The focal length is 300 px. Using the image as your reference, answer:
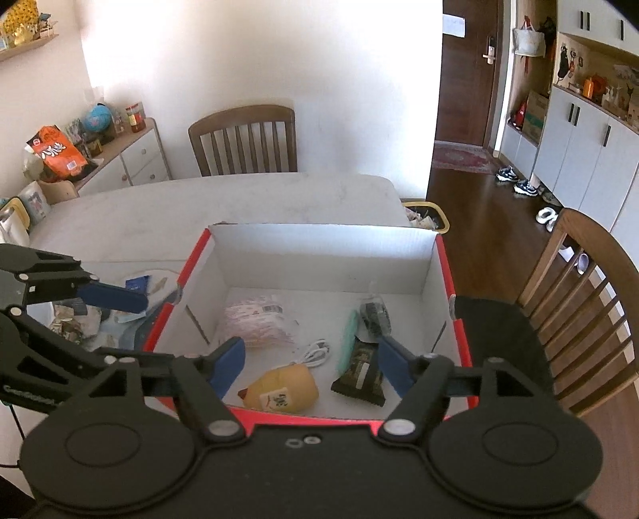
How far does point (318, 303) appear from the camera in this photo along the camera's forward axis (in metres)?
0.387

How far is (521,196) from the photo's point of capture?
190.3 cm

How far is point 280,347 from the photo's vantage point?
0.342 m

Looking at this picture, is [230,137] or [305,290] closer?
[305,290]

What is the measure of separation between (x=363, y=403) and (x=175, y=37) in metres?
1.394

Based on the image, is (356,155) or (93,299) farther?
(356,155)

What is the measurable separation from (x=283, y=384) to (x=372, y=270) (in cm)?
17.8

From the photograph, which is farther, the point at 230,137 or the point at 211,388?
the point at 230,137

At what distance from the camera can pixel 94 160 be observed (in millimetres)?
820

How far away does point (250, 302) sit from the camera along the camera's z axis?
34.7 centimetres

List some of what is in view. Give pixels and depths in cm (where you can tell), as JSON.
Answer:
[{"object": "pink snack packet", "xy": [256, 323], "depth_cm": 32.0}, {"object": "dark wrapped bar", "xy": [360, 371], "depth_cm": 28.5}, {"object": "white cable", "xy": [316, 353]}, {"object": "yellow plush toy", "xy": [284, 389], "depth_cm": 25.9}, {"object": "red-edged white cardboard box", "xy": [320, 256], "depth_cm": 35.8}]

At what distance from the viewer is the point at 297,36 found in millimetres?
868

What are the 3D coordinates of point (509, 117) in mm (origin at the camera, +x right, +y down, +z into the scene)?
(1821, -1458, 2041)

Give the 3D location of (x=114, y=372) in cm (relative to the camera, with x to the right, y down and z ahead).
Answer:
(-6.0, 3.0, 7.2)

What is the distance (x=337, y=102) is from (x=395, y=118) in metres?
0.250

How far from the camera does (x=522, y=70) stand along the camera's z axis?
5.441 feet

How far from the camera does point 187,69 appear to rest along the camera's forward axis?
3.162 ft

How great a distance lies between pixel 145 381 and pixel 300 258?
29.4 cm
